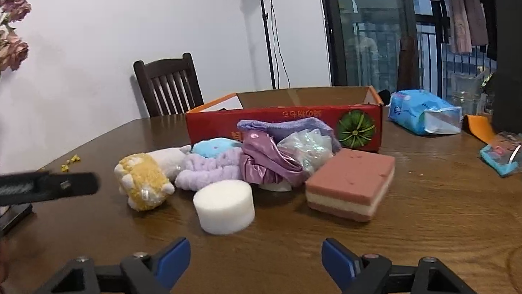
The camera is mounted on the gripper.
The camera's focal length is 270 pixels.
Operator: How far do you reckon the white foam cylinder seen at (x=224, y=204) is from the cardboard box seen at (x=213, y=119) (cm)? A rough figure will do. Just the number.
Robot: 23
Operator: How wide is the white foam cylinder seen at (x=224, y=204) where the fingers would close on it (cm)? A rough figure will do. Just the number.
Robot: 6
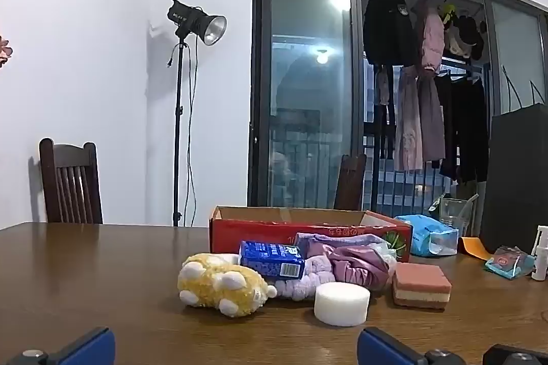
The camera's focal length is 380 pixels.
Operator: How far do you reckon the red cardboard box seen at (x=232, y=224) is from the yellow plush toy seen at (x=209, y=282) (cm)? A rough figure will do. Just the number.
Robot: 18
Operator: How wide is the yellow plush toy seen at (x=209, y=282) where the fingers would close on it (cm)? A rough figure will do. Just the number.
Robot: 5
